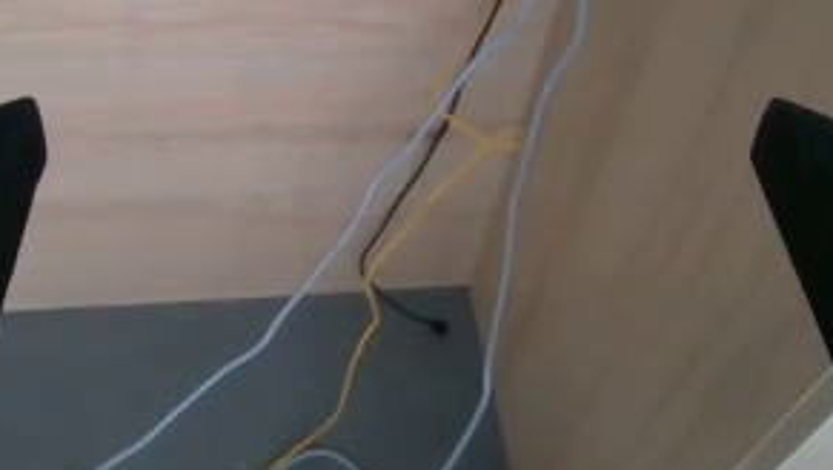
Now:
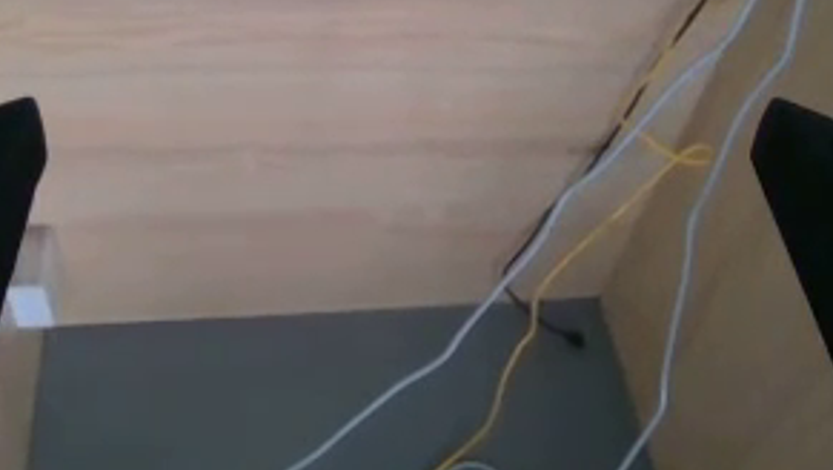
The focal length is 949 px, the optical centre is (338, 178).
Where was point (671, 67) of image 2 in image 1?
[489, 52]
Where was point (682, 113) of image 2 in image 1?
[512, 99]
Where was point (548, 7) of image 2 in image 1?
out of view
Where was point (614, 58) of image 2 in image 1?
[432, 43]
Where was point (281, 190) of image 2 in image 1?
[118, 176]
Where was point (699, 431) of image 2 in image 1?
[535, 418]
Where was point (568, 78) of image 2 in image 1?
[389, 64]
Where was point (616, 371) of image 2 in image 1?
[478, 360]
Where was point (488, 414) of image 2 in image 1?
[342, 402]
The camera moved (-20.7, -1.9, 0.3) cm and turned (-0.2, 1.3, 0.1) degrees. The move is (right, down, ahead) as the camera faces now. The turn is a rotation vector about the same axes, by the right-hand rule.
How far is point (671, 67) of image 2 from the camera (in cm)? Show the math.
Match in image 1: (489, 52)
Lens distortion: small
Corrected for the turn = (489, 52) rotated by (0.2, -1.3, -0.1) degrees = (467, 49)
Shift in x = 467 - 671 = -204 px
Pixels from centre = 467 - 338 = 129 px
Depth = (focal length * move right - pixels from centre * move ahead) / shift = (949 * (-20.7) - 129 * 0.3) / (-204) = (-19644.3 - 38.7) / (-204) = -19683 / (-204) = 96.5 cm
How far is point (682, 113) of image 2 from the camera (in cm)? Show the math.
Match in image 1: (512, 99)
Lens distortion: small
Corrected for the turn = (512, 99) rotated by (0.2, -1.3, -0.1) degrees = (490, 96)
Shift in x = 490 - 682 = -192 px
Pixels from centre = 490 - 338 = 152 px
Depth = (focal length * move right - pixels from centre * move ahead) / shift = (949 * (-20.7) - 152 * 0.3) / (-192) = (-19644.3 - 45.6) / (-192) = -19689.9 / (-192) = 102.6 cm
